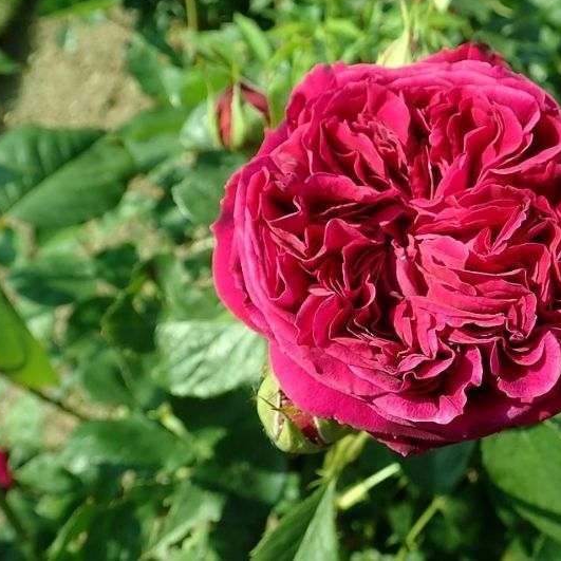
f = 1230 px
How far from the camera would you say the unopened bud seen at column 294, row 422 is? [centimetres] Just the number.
27.8
